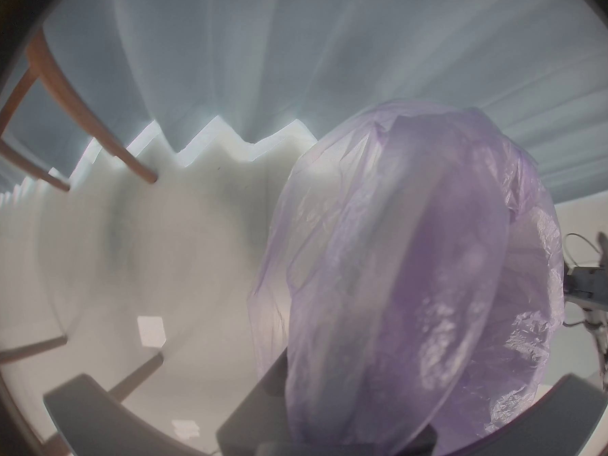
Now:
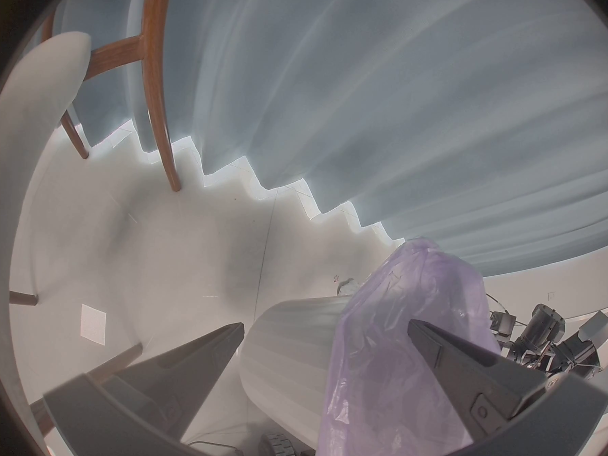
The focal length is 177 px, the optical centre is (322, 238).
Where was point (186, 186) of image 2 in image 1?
[162, 173]
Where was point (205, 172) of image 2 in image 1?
[176, 150]
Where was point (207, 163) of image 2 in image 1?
[170, 139]
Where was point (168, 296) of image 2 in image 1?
[176, 296]
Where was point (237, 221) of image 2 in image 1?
[227, 191]
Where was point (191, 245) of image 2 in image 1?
[183, 234]
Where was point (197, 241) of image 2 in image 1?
[188, 228]
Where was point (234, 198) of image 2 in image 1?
[217, 167]
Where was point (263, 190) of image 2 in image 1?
[250, 147]
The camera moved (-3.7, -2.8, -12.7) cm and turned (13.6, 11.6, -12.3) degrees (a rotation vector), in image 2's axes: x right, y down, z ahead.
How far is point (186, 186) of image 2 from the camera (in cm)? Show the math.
Match in image 1: (162, 173)
Lens distortion: too large to triangulate
Estimated depth ≈ 41.0 cm
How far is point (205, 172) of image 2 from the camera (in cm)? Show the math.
Match in image 1: (176, 150)
Lens distortion: too large to triangulate
Estimated depth ≈ 41.7 cm
